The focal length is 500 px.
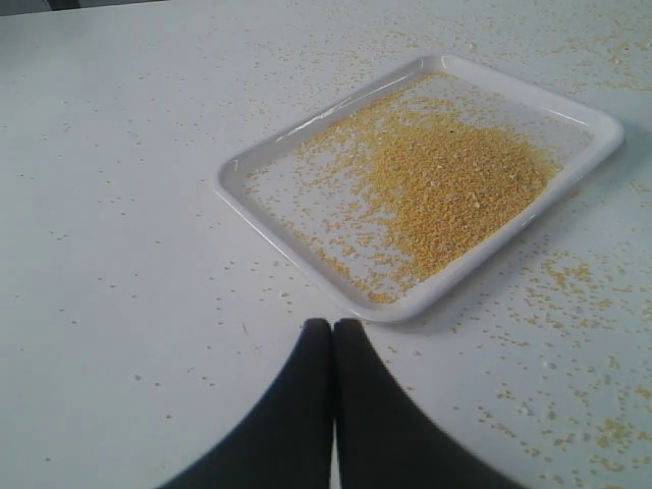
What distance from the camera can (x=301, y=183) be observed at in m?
0.365

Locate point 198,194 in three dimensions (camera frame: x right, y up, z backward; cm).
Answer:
(-9.3, 2.1, -36.8)

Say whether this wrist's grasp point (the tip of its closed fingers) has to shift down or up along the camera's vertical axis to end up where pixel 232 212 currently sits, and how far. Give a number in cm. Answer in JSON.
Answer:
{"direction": "up", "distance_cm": 3.9}

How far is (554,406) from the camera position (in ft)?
0.773

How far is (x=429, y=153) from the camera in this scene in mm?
374

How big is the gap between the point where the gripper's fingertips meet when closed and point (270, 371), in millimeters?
149

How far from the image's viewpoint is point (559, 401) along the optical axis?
0.778 feet

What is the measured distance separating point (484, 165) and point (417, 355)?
0.161 meters

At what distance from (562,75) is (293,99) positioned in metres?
0.240

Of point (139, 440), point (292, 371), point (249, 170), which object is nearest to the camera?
point (292, 371)

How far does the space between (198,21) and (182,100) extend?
18.6cm

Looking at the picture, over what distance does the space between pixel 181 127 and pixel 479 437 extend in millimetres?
337

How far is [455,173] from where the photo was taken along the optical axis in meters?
0.355

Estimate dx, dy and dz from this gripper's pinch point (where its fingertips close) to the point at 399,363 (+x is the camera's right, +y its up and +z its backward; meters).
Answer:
(0.037, -0.040, -0.137)

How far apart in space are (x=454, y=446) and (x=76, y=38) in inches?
26.01

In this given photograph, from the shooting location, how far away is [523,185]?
0.340m

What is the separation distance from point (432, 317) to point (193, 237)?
164 millimetres

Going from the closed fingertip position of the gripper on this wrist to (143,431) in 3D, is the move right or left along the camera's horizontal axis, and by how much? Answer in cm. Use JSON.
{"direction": "left", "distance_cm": 8.8}

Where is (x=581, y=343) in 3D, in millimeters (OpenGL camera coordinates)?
(131, -62, -258)

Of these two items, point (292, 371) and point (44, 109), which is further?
point (44, 109)

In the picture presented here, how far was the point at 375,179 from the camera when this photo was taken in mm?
358

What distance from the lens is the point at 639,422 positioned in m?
0.228

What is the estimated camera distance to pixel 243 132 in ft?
1.390

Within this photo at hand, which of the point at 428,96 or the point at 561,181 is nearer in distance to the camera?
the point at 561,181

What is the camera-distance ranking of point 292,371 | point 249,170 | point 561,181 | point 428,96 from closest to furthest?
point 292,371 < point 561,181 < point 249,170 < point 428,96

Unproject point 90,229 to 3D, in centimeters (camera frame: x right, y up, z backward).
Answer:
(-16.2, -0.5, -34.9)

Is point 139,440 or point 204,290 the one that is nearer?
point 139,440
